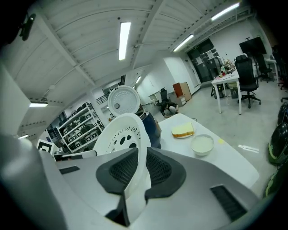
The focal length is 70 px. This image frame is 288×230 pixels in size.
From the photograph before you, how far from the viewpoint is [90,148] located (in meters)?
2.502

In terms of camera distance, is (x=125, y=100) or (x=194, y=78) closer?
(x=125, y=100)

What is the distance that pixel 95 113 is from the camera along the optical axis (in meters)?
2.708

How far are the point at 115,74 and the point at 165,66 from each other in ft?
7.821

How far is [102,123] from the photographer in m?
2.816

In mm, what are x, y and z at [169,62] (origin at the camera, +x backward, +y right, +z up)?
(-2675, 1272, 2438)

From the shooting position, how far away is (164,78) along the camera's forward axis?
126.27 inches

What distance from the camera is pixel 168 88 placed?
132.37 inches

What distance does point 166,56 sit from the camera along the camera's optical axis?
2.622 m

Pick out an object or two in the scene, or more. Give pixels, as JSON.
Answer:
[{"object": "tray", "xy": [124, 133]}]

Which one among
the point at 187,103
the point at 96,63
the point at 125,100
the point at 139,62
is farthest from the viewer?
the point at 139,62

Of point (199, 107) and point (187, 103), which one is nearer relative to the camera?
point (199, 107)

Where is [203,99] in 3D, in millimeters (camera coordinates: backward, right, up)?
(-2188, 2446, 591)

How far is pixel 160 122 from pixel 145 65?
3774 millimetres

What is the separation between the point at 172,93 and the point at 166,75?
3.063ft

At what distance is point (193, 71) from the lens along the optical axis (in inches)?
124.95

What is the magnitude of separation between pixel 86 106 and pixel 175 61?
461.4 cm

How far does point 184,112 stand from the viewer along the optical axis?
2211 millimetres
